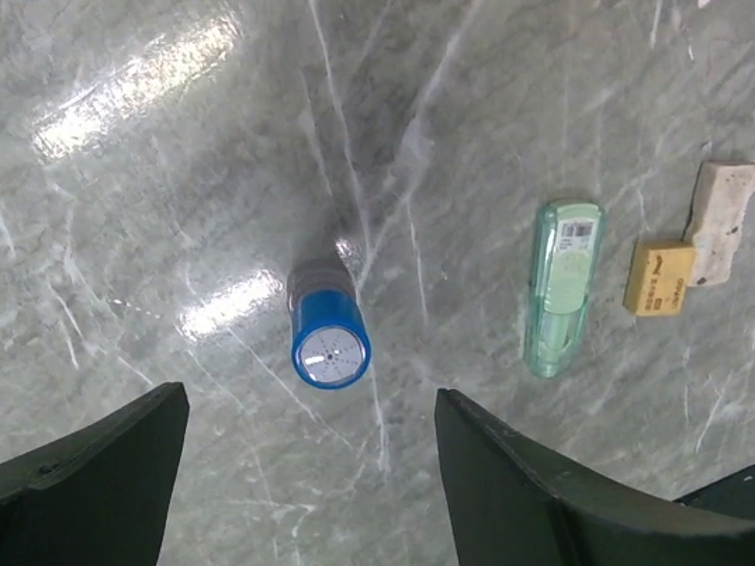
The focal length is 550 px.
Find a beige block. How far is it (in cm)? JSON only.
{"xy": [723, 221], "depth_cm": 23.7}
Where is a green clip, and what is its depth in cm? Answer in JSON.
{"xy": [561, 284], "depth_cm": 24.1}
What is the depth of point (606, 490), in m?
0.080
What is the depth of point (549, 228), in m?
0.232
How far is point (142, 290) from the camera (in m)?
0.238
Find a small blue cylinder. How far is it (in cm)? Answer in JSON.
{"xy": [328, 346], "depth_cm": 18.6}
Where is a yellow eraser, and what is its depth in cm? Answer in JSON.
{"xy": [660, 278], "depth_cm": 24.6}
